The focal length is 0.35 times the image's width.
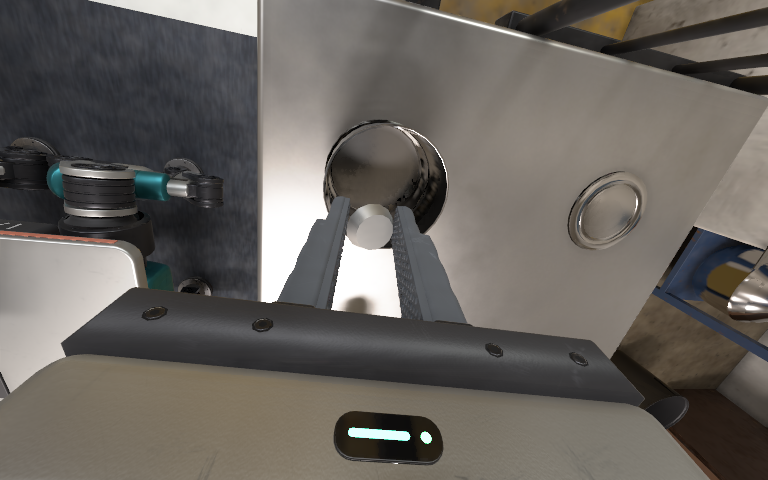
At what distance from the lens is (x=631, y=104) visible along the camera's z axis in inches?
12.41

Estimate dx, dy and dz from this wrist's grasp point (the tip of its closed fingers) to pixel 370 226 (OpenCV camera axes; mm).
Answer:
(0, 7, -14)

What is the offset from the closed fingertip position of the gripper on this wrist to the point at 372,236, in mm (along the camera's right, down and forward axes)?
(1, 14, -10)

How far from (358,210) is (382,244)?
0.030m

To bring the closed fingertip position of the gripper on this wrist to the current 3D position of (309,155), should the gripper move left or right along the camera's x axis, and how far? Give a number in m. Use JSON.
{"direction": "left", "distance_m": 0.066}

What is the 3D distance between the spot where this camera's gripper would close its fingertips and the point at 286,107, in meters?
0.149

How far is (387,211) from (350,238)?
0.104 ft

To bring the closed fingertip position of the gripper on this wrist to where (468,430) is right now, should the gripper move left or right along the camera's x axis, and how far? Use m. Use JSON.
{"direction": "right", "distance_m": 0.025}

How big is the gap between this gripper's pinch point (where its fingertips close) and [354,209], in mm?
113

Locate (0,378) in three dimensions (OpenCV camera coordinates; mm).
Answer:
(-687, 248, 520)

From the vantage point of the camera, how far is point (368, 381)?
61mm

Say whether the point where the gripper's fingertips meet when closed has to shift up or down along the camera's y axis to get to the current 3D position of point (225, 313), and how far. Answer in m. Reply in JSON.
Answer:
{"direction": "down", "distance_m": 0.034}

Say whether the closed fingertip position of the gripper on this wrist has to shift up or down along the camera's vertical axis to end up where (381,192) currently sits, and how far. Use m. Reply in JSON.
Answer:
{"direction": "up", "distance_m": 0.036}

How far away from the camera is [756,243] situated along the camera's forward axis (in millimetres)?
534

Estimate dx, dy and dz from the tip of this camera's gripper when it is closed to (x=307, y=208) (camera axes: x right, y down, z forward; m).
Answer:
(-0.073, -0.018, 0.105)

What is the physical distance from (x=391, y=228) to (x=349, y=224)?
1.14 inches

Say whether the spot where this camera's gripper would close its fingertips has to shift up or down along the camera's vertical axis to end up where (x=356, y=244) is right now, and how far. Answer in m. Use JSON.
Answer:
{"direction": "down", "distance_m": 0.019}

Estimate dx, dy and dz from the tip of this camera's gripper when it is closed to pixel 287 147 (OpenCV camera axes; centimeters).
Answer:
(-8.6, -7.5, 7.8)

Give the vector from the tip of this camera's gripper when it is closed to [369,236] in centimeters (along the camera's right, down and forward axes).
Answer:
(-0.1, 1.4, -1.1)

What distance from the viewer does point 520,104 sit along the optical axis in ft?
0.981
